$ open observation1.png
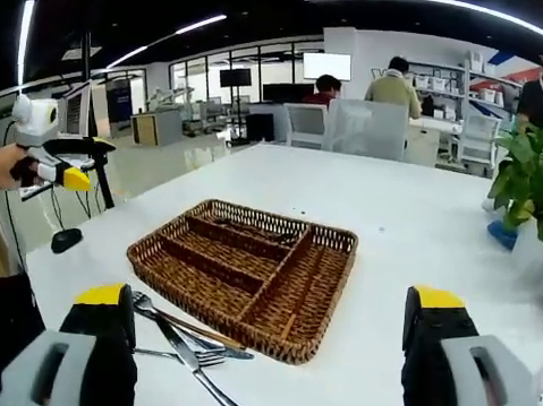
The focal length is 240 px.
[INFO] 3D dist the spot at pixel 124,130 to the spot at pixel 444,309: 6.87 m.
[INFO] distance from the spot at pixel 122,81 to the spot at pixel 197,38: 2.35 m.
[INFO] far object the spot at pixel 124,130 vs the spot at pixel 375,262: The spot at pixel 124,130.
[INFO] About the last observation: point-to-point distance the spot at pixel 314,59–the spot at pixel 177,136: 3.70 m.
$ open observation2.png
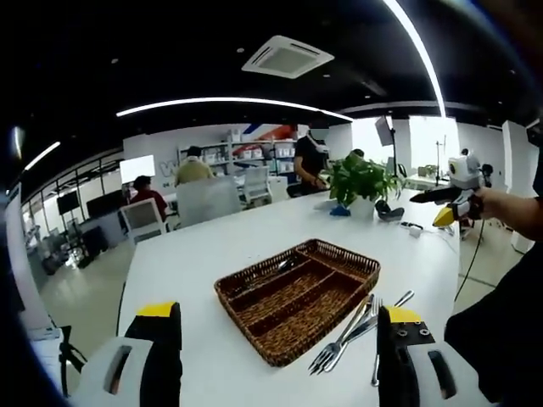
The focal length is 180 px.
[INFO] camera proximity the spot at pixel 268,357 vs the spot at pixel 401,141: The spot at pixel 268,357.
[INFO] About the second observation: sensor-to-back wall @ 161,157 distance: 3.44 m.
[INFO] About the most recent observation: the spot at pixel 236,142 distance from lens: 4.33 m.
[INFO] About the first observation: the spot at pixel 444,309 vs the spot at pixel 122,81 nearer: The spot at pixel 444,309.
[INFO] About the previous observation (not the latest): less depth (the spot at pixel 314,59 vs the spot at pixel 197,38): The spot at pixel 314,59.
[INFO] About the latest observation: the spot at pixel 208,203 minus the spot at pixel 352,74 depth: -1.06 m.
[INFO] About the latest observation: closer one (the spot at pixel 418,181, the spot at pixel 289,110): The spot at pixel 418,181.
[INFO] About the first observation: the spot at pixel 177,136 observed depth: 5.16 m.
